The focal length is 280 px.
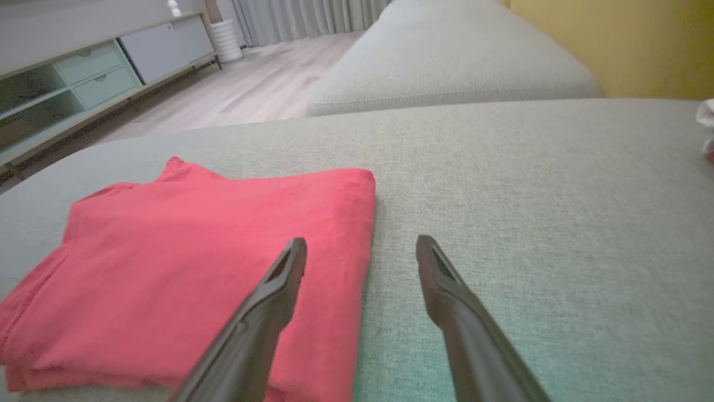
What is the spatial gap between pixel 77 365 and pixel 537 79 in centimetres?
62.3

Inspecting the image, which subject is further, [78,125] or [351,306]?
[78,125]

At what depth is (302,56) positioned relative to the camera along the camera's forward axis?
8.211ft

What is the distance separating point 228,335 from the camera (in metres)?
0.07

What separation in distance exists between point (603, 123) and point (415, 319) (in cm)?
27.2

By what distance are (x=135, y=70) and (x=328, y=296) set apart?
2.53m

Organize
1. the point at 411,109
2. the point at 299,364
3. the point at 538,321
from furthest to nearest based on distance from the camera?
the point at 411,109 > the point at 538,321 > the point at 299,364

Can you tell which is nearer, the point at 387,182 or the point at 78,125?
the point at 387,182

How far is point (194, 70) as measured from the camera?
2.70 meters

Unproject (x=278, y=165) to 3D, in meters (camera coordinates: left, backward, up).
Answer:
(0.078, -0.270, 0.057)

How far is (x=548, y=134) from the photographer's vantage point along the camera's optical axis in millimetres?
247

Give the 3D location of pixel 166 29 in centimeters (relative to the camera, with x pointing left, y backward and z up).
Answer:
(145.7, -202.7, 148.0)

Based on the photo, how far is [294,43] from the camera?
3050 millimetres

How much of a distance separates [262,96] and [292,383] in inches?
78.16

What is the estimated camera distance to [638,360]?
11.3cm

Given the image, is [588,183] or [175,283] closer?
[175,283]

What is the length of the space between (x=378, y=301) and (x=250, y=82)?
239.0 cm

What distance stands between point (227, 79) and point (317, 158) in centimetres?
255.5

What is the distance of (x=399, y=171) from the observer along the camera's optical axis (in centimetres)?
23.1

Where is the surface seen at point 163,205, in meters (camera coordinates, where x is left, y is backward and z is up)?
(0.128, -0.180, 0.012)

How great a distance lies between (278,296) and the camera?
8.1cm

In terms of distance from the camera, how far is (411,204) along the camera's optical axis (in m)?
0.20

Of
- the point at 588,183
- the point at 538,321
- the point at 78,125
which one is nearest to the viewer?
the point at 538,321
